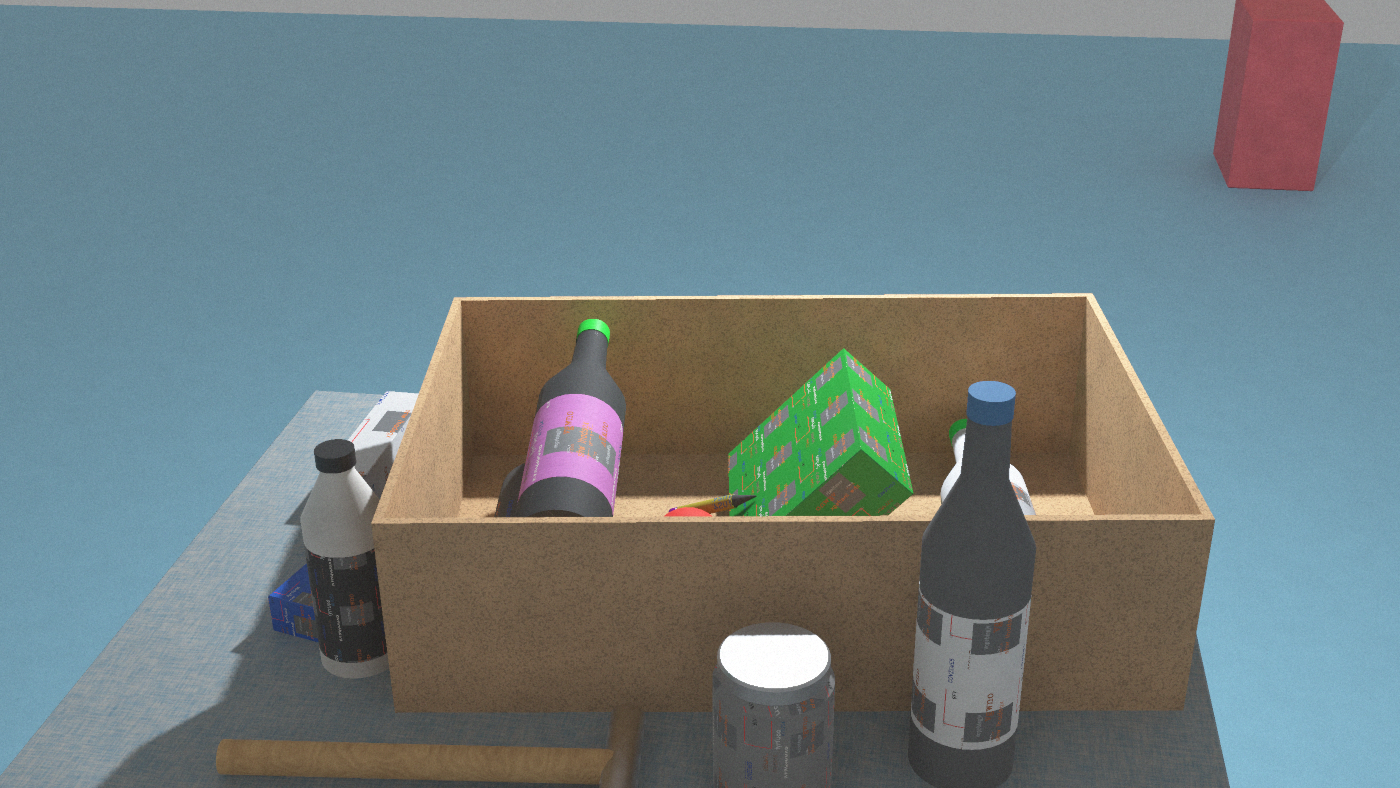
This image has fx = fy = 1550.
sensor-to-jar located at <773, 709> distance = 103cm
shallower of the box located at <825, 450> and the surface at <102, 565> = The box located at <825, 450>
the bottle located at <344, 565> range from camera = 117cm
